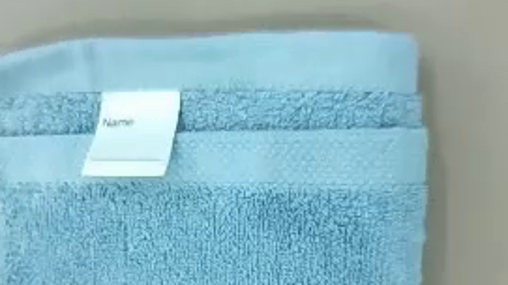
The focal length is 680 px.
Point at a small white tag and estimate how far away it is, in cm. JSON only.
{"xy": [137, 120], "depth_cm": 22.9}
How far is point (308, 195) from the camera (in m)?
0.212
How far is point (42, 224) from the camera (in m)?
0.241
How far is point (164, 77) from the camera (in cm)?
22.7
